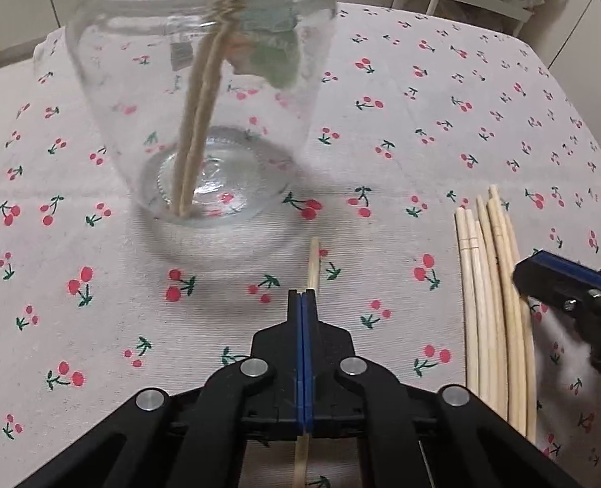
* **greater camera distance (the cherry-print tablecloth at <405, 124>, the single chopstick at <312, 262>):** The cherry-print tablecloth.
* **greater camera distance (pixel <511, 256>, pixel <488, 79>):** Pixel <488, 79>.
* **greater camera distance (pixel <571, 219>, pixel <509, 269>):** Pixel <571, 219>.
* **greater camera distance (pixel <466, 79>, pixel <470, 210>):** Pixel <466, 79>.
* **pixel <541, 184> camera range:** 188 mm.
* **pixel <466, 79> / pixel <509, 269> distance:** 162 mm.
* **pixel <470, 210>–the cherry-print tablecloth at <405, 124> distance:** 66 mm.
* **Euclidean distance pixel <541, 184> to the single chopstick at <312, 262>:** 178 mm.
